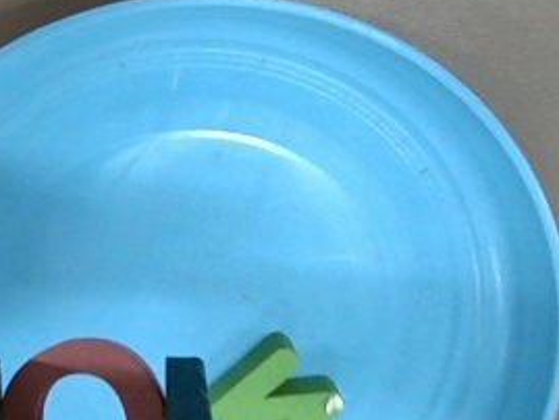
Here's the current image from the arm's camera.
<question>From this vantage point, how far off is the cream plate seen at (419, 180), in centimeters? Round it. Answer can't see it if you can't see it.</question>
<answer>can't see it</answer>
